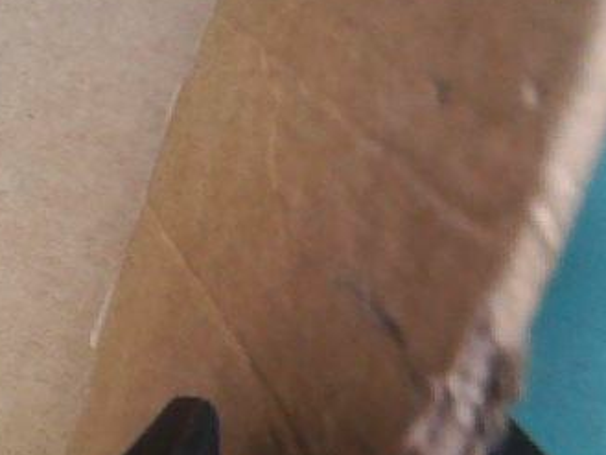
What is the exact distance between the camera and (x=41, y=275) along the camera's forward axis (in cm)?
19.8

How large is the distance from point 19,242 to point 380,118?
0.112 meters

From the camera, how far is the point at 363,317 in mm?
106

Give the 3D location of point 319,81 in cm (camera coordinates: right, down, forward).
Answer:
(0.2, -2.1, 13.0)

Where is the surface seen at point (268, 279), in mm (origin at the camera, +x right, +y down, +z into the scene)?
(-5, 7, 130)

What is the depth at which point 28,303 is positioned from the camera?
0.657 feet

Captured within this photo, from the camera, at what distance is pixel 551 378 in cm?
19.5

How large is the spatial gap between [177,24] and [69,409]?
87 mm

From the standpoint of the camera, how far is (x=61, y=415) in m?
0.203

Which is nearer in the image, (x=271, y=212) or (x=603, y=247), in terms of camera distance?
(x=271, y=212)

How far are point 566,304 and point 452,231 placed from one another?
10.7 cm

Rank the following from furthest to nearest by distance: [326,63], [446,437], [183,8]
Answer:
[183,8] > [326,63] > [446,437]

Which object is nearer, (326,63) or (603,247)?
(326,63)

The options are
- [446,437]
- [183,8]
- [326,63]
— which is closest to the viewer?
[446,437]

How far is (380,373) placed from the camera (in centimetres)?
10.1

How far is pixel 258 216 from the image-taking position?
5.43 inches

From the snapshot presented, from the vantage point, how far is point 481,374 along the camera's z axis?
0.090 m

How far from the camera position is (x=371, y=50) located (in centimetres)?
11.9

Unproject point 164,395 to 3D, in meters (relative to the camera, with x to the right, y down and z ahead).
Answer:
(-0.023, 0.028, 0.154)

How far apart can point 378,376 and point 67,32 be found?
0.389 ft

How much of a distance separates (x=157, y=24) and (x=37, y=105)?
0.103ft

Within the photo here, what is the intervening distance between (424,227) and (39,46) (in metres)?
0.119

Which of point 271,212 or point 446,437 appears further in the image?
point 271,212
